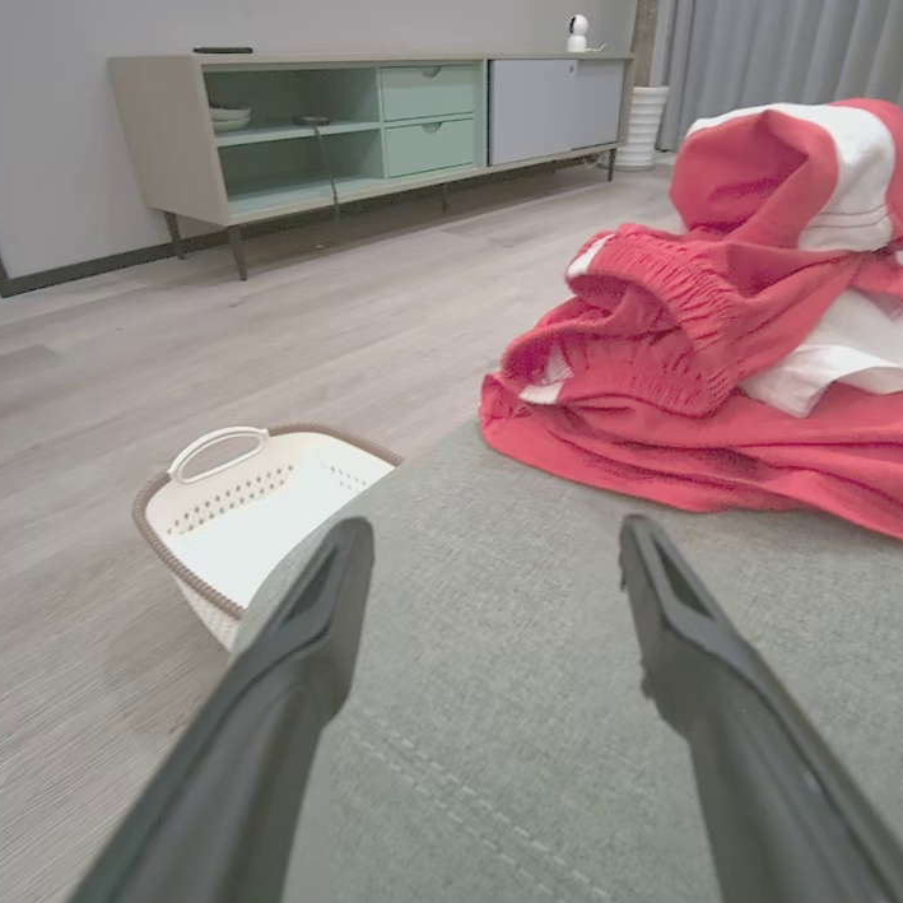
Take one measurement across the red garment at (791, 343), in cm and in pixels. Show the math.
Physical size ≈ 16.4 cm
Edge pixels: (765, 508), (830, 105)
Size in the image = √((830 − 765)² + (508 − 105)²) = 408 px
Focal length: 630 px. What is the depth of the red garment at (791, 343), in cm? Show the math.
Distance = focal length × physical size / size in the image = 630 × 16.4 / 408 = 25.3 cm
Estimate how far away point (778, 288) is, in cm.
23.9
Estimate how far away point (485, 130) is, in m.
2.07
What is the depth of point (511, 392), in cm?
31.2
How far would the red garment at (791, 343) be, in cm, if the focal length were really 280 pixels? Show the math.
Distance = focal length × physical size / size in the image = 280 × 16.4 / 408 = 11.3 cm
